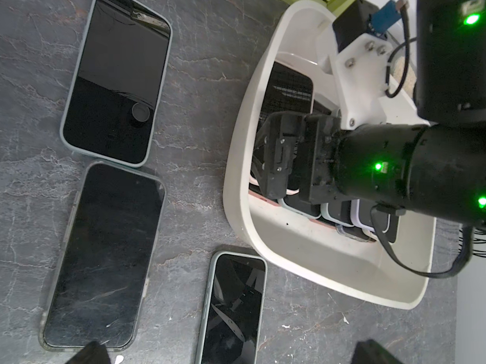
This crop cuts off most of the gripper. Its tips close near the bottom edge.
**Please estimate the fingertips' distance from the phone at (231, 320).**
About 211 millimeters.

